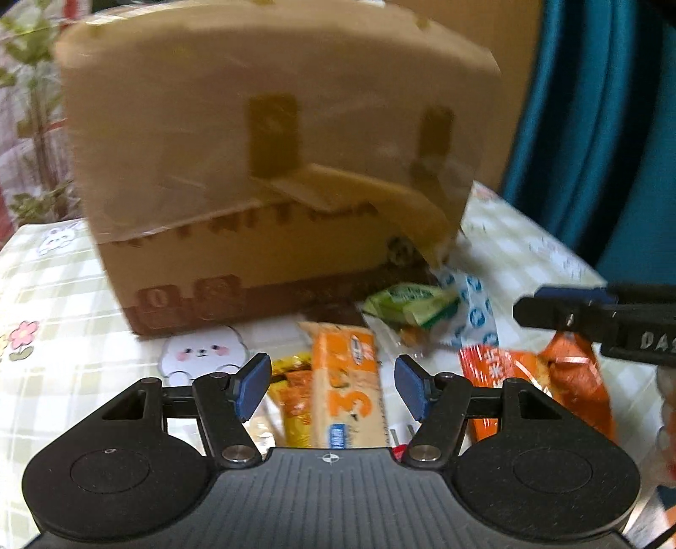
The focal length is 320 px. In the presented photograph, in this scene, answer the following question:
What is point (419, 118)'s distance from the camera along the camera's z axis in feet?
0.60

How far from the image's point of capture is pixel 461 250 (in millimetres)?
397

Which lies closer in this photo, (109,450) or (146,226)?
(109,450)

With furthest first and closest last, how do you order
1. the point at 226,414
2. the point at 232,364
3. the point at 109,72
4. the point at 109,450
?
the point at 232,364 > the point at 109,72 > the point at 226,414 > the point at 109,450

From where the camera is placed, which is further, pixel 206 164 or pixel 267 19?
pixel 206 164

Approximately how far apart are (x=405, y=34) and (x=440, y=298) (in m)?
0.19

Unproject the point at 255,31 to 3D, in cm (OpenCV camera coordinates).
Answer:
(-4.1, -12.8, 11.6)

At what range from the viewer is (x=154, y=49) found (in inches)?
4.08

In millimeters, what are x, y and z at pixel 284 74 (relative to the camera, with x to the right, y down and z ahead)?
(-28, -112, 139)

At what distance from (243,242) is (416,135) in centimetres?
13.6

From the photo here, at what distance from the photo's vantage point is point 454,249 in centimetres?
39.6

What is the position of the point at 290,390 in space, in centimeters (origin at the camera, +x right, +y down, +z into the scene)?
(-3.1, 6.8, 20.3)

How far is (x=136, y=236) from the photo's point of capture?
169mm

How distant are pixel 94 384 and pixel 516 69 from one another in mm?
826

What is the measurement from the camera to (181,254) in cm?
19.4

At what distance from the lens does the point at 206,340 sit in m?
0.24

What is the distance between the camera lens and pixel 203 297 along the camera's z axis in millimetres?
225

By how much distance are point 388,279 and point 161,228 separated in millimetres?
193

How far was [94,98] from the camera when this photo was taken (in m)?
0.11

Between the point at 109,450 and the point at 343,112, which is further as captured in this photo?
the point at 343,112

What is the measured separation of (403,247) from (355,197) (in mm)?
103

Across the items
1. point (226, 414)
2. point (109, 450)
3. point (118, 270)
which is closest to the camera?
point (109, 450)

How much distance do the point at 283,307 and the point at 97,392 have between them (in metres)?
0.17
